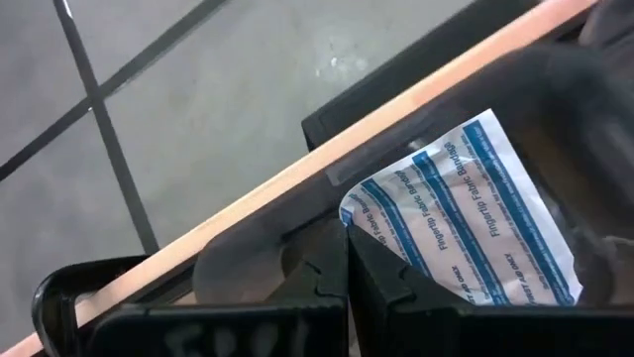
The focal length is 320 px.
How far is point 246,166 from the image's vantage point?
115.6 centimetres

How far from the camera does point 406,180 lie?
10.9 cm

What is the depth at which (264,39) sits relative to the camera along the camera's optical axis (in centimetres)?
120.4

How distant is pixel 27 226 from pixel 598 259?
76.41 inches

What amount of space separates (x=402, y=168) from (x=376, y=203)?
0.050 feet

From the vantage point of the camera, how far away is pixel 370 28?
3.574ft

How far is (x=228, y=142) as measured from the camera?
119.0 cm

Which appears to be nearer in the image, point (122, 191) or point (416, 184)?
point (416, 184)

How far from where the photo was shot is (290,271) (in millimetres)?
226

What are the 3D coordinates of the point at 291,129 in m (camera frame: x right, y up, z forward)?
(-0.098, 0.184, 1.124)

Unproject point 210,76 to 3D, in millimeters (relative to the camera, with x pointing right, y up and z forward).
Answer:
(-428, 412, 1253)

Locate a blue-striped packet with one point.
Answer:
(474, 218)

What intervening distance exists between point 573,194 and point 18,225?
1.986 m

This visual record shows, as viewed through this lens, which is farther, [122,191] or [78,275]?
[122,191]

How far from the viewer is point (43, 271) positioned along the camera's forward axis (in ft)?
4.484

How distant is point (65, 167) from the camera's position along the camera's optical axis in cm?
141.2

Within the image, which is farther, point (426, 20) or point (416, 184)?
point (426, 20)

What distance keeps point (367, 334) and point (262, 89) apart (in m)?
1.184
